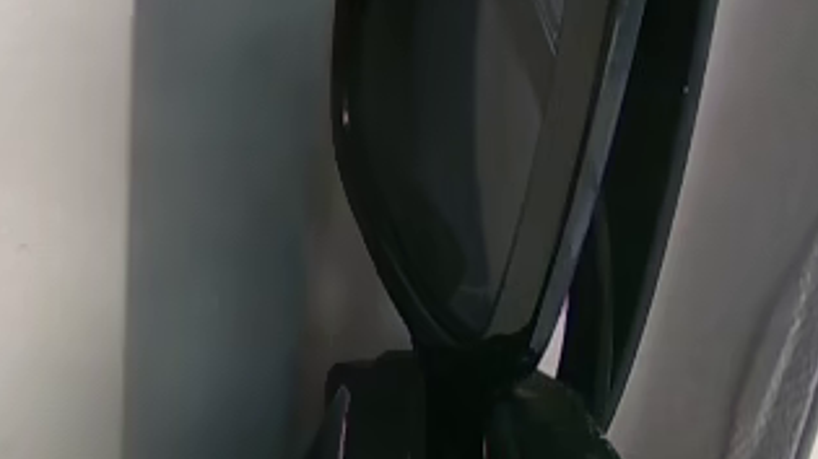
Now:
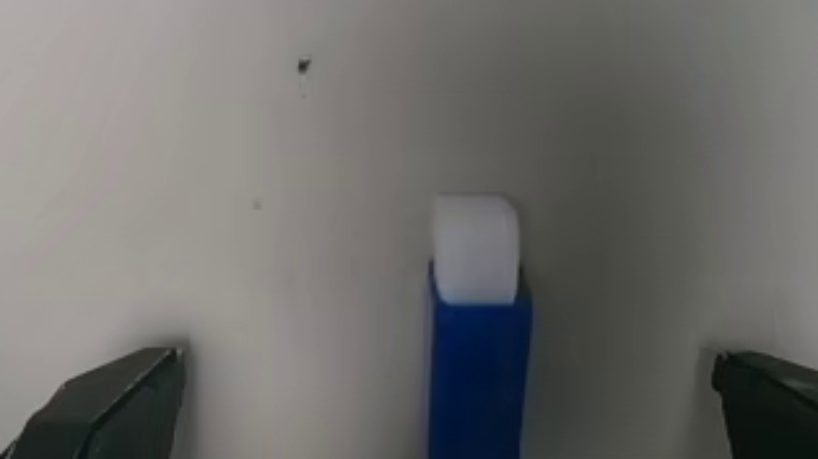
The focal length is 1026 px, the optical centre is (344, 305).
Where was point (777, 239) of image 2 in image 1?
out of view
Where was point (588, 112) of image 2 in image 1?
out of view
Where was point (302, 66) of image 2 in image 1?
out of view
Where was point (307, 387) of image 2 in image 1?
out of view
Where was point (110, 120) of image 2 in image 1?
out of view
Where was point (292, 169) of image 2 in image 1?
out of view
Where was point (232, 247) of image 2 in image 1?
out of view
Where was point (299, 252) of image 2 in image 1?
out of view
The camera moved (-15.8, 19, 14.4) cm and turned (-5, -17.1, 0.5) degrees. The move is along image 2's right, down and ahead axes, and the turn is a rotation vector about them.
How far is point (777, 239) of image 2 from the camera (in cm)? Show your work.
In image 1: out of view, so can't triangulate
Estimated depth ≈ 11.3 cm
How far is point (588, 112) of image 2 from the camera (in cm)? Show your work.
In image 1: out of view, so can't triangulate
Estimated depth ≈ 10.6 cm
